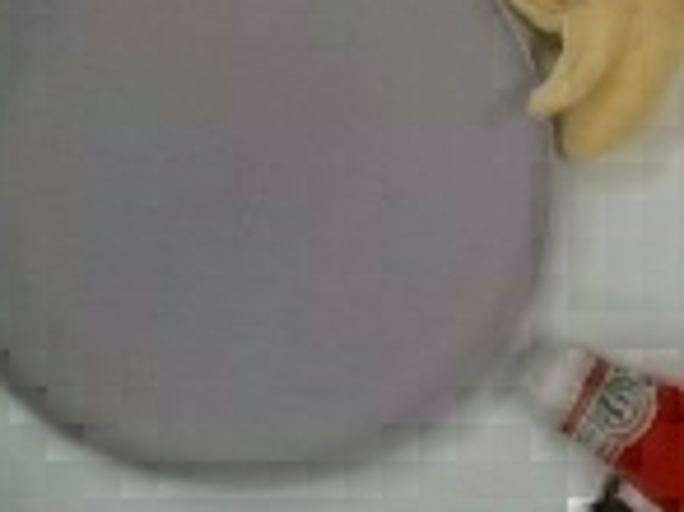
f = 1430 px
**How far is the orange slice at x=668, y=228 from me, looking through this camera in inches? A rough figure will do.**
There isn't an orange slice in this view.

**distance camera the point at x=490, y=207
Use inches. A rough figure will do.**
22 in

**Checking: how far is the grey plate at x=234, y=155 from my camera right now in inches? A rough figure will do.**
23 in

